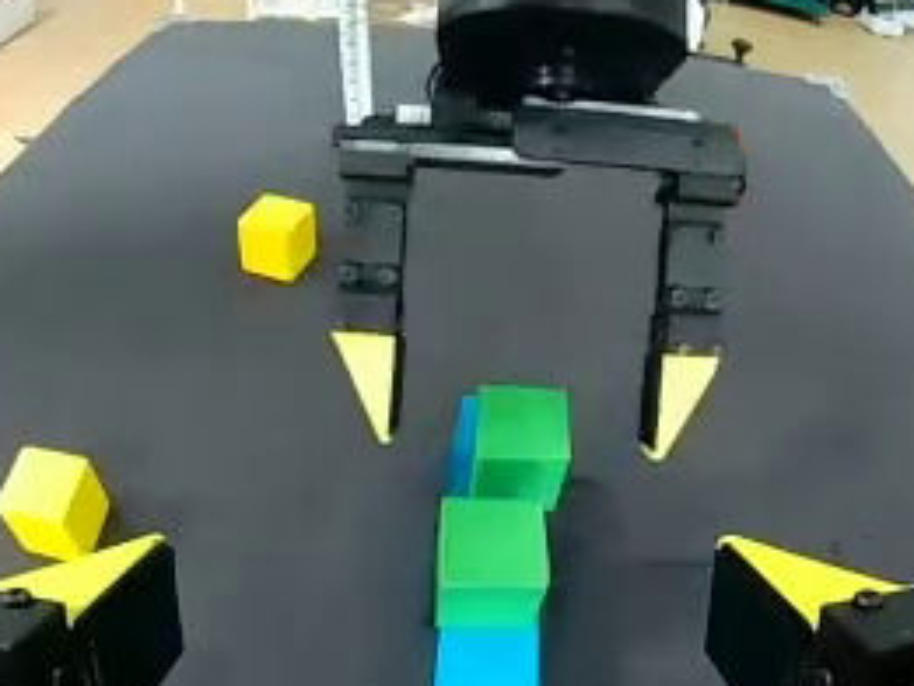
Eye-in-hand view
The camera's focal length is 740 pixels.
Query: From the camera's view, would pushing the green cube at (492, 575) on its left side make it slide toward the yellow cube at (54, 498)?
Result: no
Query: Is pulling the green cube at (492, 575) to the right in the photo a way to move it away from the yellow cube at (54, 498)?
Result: yes
